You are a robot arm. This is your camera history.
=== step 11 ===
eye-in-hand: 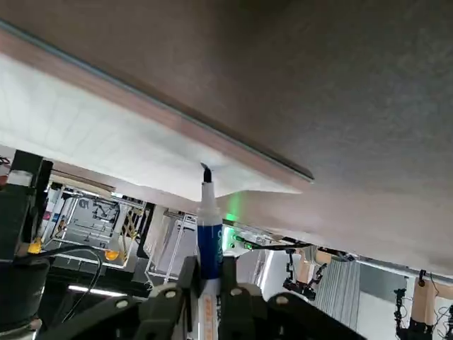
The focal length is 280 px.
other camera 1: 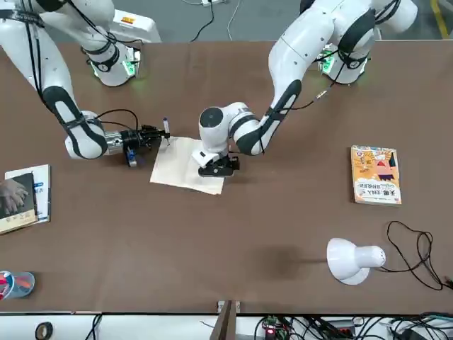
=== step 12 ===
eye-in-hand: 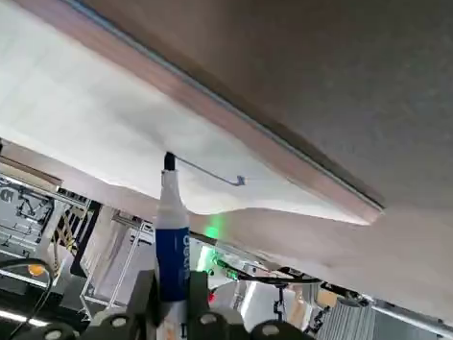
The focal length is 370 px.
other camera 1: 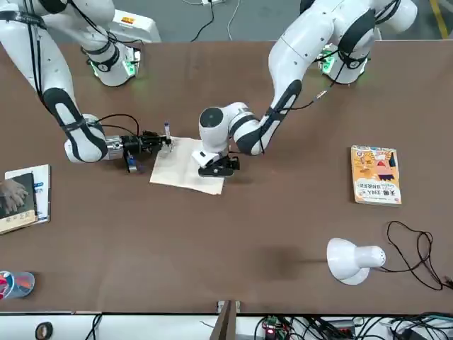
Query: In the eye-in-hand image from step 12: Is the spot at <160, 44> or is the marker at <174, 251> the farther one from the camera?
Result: the marker at <174, 251>
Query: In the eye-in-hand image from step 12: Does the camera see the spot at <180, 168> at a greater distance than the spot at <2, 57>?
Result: yes
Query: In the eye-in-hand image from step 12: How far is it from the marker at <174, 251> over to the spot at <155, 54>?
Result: approx 7.8 cm
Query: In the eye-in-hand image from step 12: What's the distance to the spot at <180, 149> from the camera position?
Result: The depth is 13.1 cm.
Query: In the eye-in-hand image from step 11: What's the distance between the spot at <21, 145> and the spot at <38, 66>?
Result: The distance is about 17.7 cm.
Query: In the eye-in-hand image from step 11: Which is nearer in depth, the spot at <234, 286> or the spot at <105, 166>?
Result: The spot at <234, 286> is closer to the camera.
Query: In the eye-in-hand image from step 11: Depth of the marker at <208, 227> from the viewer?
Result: Depth: 13.9 cm.
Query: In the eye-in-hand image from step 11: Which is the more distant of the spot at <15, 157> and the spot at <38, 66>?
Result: The farther one is the spot at <15, 157>.
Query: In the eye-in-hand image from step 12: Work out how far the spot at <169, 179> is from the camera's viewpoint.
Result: It's roughly 14.3 cm from the lens.
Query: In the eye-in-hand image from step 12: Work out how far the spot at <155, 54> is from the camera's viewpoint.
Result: Estimated at 8.7 cm.
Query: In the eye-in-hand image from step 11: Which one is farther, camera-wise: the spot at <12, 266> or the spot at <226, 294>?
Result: The spot at <12, 266> sits farther back.
